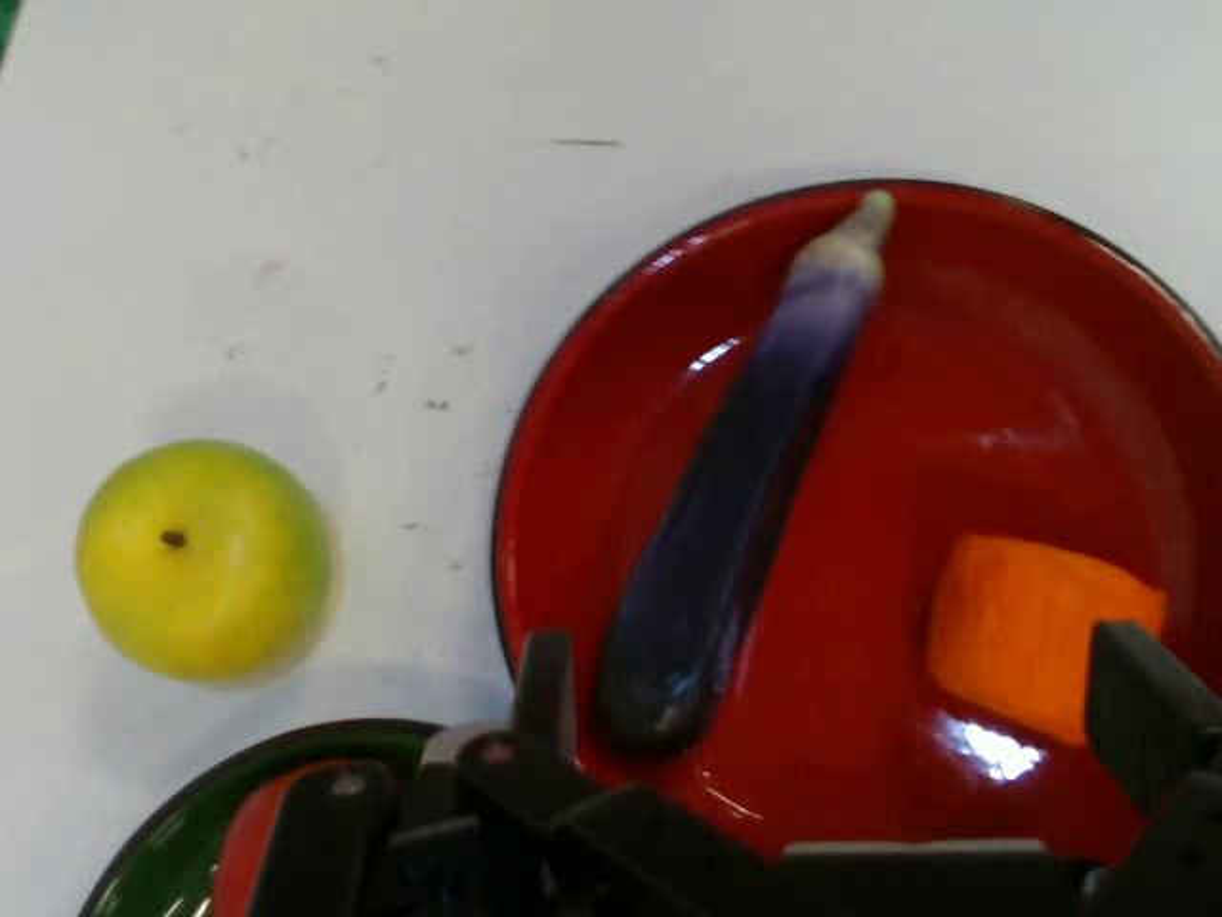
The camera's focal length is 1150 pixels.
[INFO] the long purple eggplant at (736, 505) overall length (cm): 19
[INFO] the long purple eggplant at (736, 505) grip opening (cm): 4
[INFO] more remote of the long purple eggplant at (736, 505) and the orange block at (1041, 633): long purple eggplant
